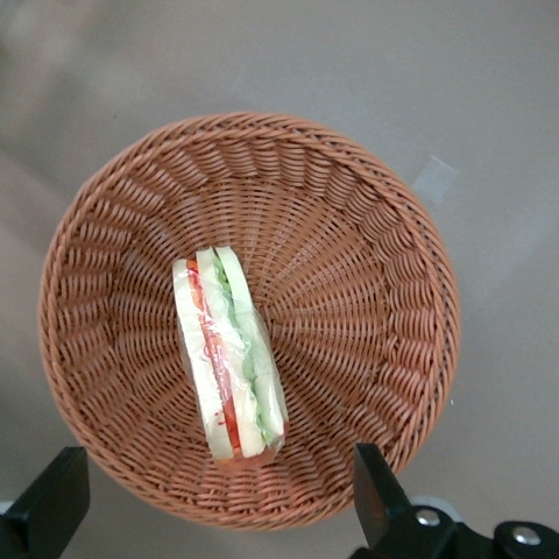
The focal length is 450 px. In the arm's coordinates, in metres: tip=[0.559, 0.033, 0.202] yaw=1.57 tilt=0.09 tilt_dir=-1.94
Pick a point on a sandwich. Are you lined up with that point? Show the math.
Sandwich: at (228, 362)
Spot straight below the gripper: (245, 346)
Offset right in the image ≈ -0.009 m
Offset up in the image ≈ -0.008 m
Image right, in the arm's axes = (cos(yaw), sin(yaw)) = (cos(1.57), sin(1.57)) = (0.001, 1.000)
Image up, in the arm's axes = (-sin(yaw), cos(yaw)) = (-1.000, 0.001)
Move = offset right * image right + offset up * image up = -0.009 * (0.001, 1.000) + (-0.008) * (-1.000, 0.001) = (0.008, -0.009) m
Target = tip + move = (0.559, 0.033) + (0.008, -0.009) = (0.567, 0.024) m
Length of the move = sqrt(0.008^2 + (-0.009)^2) = 0.012 m
Lined up (within 0.02 m)? 0.012 < 0.02, so yes
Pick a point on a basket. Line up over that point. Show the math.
Basket: at (108, 233)
Spot straight below the gripper: (245, 346)
Offset right in the image ≈ -0.106 m
Offset up in the image ≈ 0.069 m
Image right, in the arm's axes = (cos(yaw), sin(yaw)) = (cos(1.57), sin(1.57)) = (0.001, 1.000)
Image up, in the arm's axes = (-sin(yaw), cos(yaw)) = (-1.000, 0.001)
Move = offset right * image right + offset up * image up = -0.106 * (0.001, 1.000) + 0.069 * (-1.000, 0.001) = (-0.069, -0.106) m
Target = tip + move = (0.559, 0.033) + (-0.069, -0.106) = (0.490, -0.073) m
Length of the move = sqrt((-0.069)^2 + (-0.106)^2) = 0.126 m
Lined up before the move (within 0.02 m)? 0.126 >= 0.02, so no
